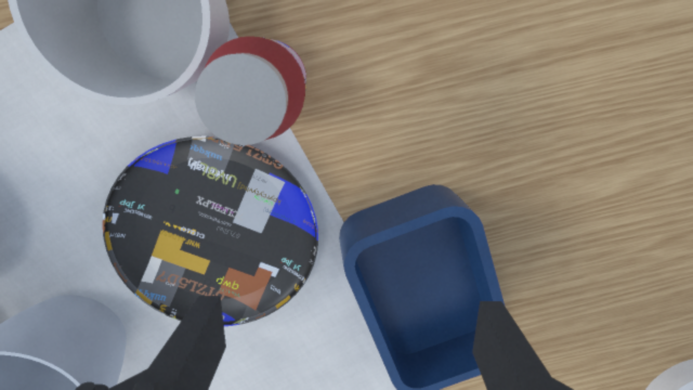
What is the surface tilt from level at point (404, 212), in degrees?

90

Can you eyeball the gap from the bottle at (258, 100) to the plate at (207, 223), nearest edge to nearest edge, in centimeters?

1.9

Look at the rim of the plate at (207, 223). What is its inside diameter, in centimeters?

13.1

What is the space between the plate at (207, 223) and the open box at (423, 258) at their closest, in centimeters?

1.5

